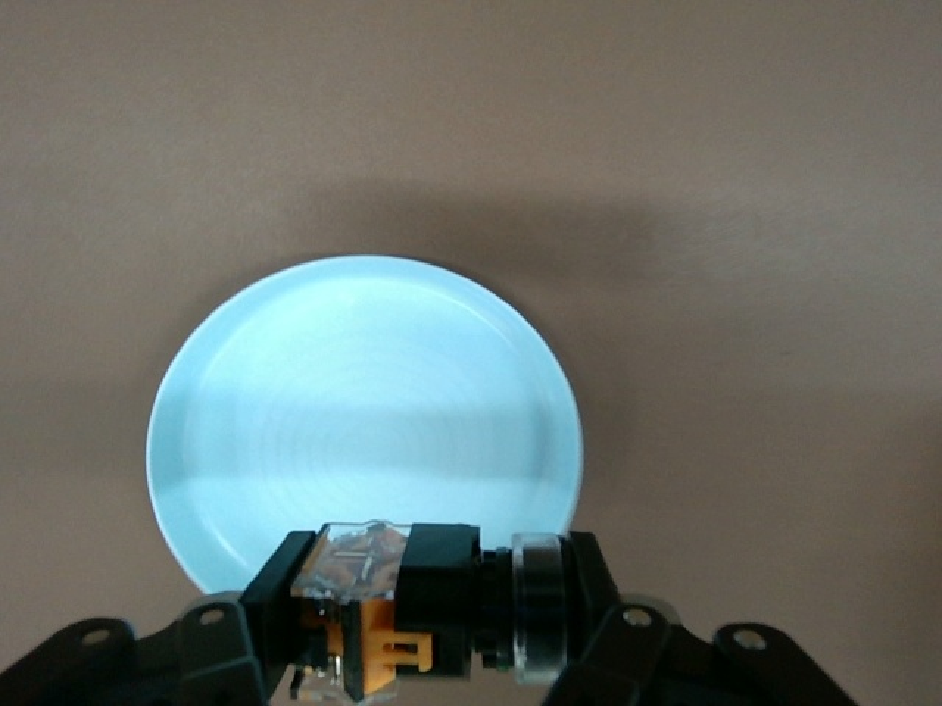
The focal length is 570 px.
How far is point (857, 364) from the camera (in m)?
0.28
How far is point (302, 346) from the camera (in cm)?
24.0
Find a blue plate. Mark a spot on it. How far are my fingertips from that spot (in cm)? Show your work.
Where the fingertips would meet: pixel (439, 574), depth ≈ 16.4 cm
Blue plate: pixel (358, 389), depth ≈ 24.8 cm
Ahead = object depth − fingertip depth = 24.8 − 16.4 = 8.4 cm
Right of the fingertips ≈ -4.1 cm
Down from the fingertips ≈ -4.9 cm
Straight-line distance = √(ahead² + right² + down²) = √(8.4² + (-4.1)² + (-4.9)²) = 10.6 cm
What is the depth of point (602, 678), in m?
0.09
